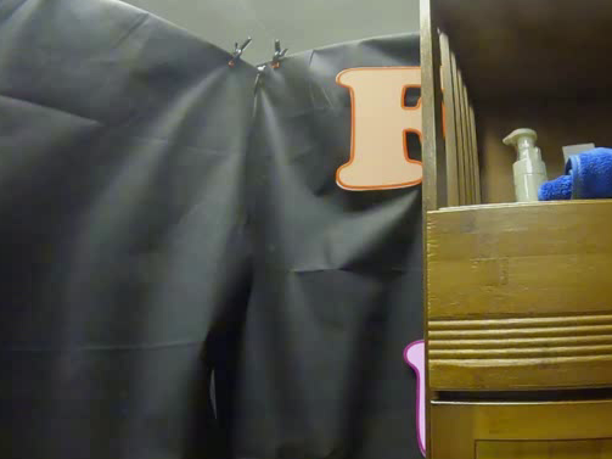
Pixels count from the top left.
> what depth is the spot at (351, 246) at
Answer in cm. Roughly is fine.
67 cm.
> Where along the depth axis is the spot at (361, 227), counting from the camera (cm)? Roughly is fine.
It's roughly 68 cm from the lens.
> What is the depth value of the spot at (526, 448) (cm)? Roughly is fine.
It's roughly 19 cm from the lens.
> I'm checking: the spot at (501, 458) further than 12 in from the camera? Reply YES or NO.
NO
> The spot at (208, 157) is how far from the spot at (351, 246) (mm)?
Just about 328 mm.
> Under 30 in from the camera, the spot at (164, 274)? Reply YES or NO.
YES
